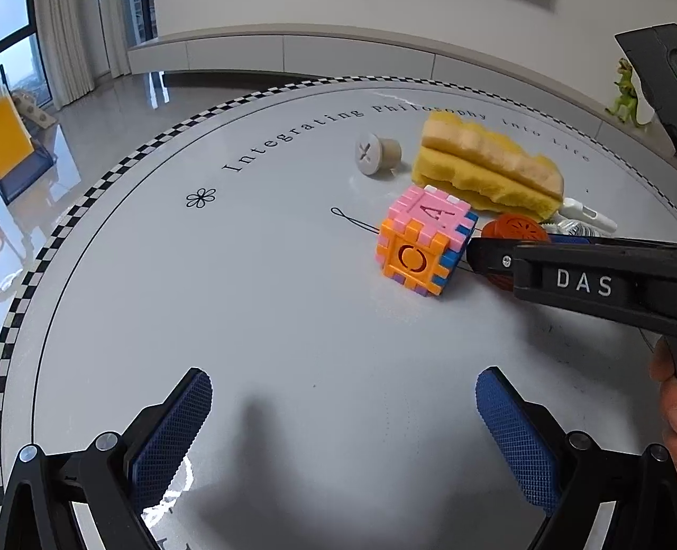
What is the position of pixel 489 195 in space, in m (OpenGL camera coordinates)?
(0.099, 0.054, -0.196)

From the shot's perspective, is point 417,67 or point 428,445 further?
point 417,67

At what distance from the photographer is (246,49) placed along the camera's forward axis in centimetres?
120.7

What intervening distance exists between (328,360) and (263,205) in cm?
11.8

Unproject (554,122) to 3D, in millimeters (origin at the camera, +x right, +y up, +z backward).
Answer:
(339, 246, -395)

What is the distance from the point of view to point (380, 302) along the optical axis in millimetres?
164

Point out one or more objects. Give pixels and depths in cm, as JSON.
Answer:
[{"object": "glossy round white table", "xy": [265, 321], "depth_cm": 15.4}]

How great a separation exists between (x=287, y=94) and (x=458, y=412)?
377 mm

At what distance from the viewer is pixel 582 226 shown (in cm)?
17.9

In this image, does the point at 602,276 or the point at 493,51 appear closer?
the point at 602,276

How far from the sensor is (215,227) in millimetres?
195

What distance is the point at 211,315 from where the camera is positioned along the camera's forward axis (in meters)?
0.154

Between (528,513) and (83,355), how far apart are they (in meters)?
0.229

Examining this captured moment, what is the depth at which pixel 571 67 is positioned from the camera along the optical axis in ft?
2.863

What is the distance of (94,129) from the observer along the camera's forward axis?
4.439ft

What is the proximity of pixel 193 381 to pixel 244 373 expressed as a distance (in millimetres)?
41

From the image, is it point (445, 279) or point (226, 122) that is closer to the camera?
point (445, 279)

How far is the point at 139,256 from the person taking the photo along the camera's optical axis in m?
0.178
